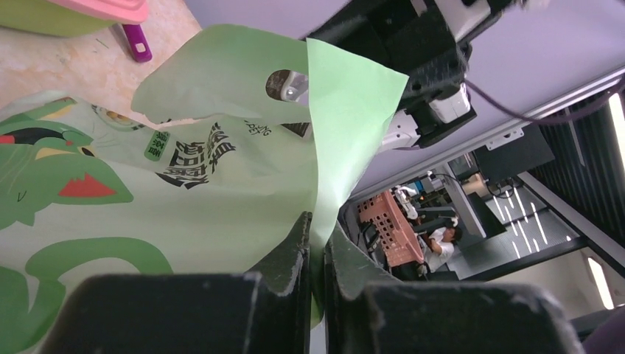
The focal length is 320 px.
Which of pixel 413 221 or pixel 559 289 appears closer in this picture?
pixel 413 221

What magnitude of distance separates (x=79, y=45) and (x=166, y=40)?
0.710 feet

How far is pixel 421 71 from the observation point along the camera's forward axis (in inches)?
10.08

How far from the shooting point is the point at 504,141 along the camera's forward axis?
39.07 inches

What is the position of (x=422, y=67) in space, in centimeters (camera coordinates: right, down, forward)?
(8.4, -8.8, 25.5)

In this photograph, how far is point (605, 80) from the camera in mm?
790

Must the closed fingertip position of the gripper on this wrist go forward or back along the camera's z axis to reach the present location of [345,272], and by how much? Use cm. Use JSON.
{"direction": "back", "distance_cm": 7.1}

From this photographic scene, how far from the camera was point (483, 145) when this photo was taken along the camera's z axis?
100.7 centimetres

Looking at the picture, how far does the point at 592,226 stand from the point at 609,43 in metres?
4.71

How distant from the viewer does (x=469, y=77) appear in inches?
31.87

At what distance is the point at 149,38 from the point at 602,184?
4.98m

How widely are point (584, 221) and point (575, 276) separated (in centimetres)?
76.9

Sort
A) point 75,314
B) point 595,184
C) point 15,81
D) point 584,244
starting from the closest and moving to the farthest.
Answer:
point 75,314 < point 15,81 < point 595,184 < point 584,244

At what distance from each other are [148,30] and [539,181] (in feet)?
19.84

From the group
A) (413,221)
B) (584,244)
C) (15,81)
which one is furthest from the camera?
(584,244)

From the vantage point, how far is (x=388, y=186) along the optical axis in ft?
3.12

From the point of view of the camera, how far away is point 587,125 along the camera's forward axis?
3.68m

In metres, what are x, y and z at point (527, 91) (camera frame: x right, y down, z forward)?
(0.548, -0.222, 0.824)

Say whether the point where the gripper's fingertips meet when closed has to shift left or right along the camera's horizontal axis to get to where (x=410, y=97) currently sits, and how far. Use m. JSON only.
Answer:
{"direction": "right", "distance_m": 0.079}

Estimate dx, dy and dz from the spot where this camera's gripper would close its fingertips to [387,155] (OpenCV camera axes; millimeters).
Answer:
(203, -80, 781)

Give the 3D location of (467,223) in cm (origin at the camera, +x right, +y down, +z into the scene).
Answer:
(55.3, 17.0, 116.9)

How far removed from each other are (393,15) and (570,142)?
16.290ft

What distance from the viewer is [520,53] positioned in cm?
77.5

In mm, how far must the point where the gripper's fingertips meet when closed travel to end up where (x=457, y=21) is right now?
216

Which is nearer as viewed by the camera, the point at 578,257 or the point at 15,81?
the point at 15,81

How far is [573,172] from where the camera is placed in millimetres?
4232

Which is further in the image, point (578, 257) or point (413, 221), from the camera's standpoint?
point (578, 257)
